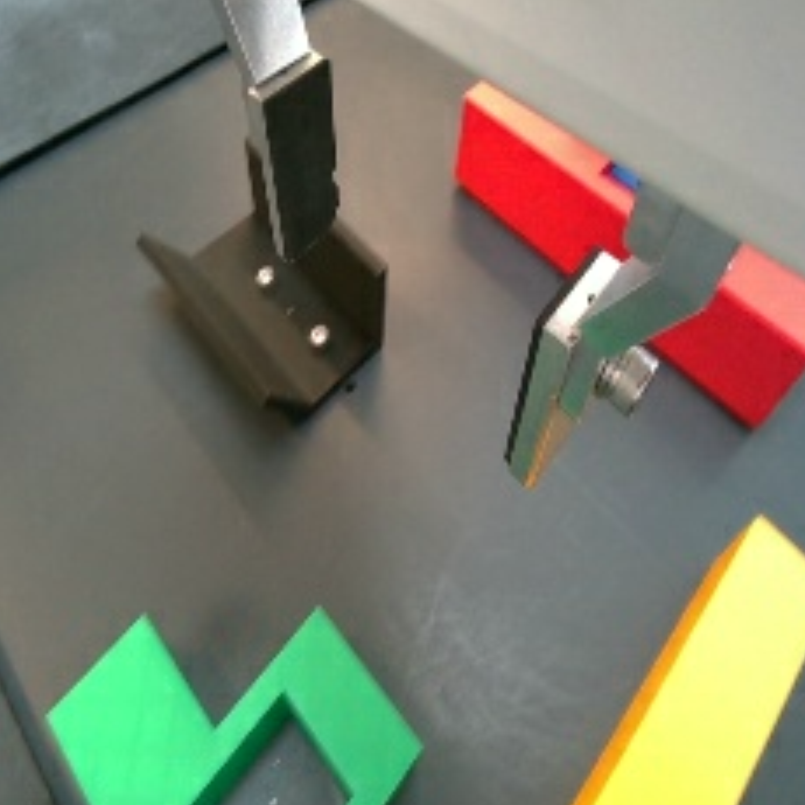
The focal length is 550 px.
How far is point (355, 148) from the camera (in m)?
0.414
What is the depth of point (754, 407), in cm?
30.6
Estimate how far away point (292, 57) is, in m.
0.151
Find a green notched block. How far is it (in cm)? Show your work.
Location: (141, 747)
Endpoints: (69, 759), (419, 744)
Size in the image = √((419 - 69)² + (759 - 744)²) = 350 px
True size ≈ 13.4 cm
Depth = focal length × true size / size in the image = 550 × 13.4 / 350 = 21.1 cm
